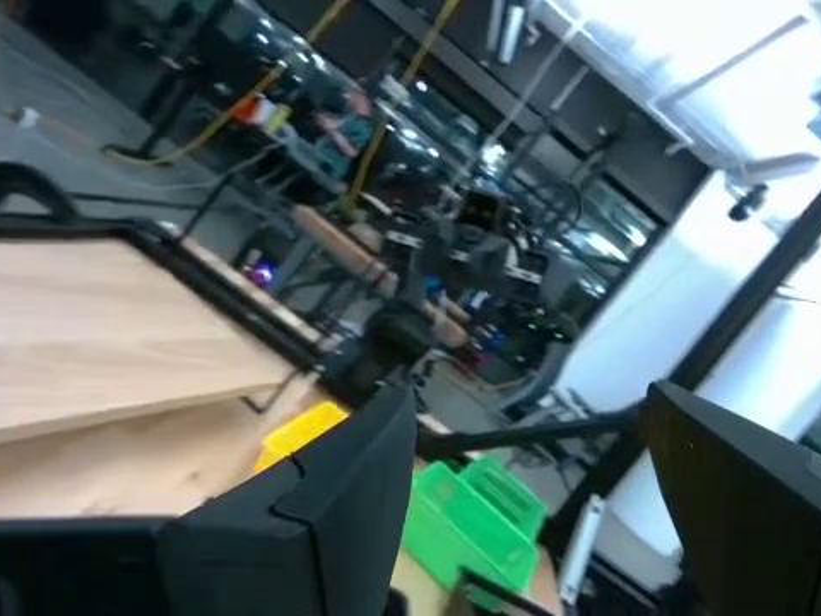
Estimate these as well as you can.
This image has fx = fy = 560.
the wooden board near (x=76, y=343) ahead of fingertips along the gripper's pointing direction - 0.268 meters
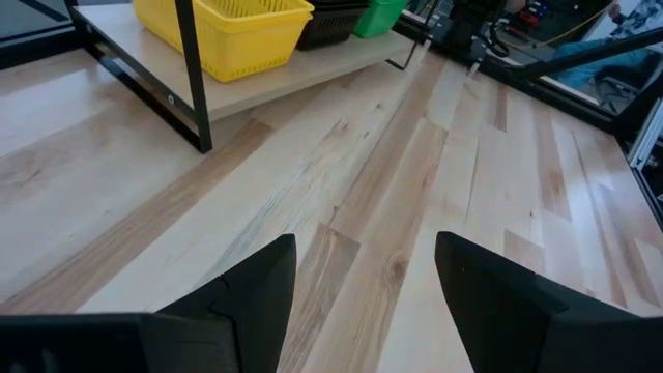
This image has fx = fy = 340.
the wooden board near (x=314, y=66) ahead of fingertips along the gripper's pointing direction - 0.311 meters
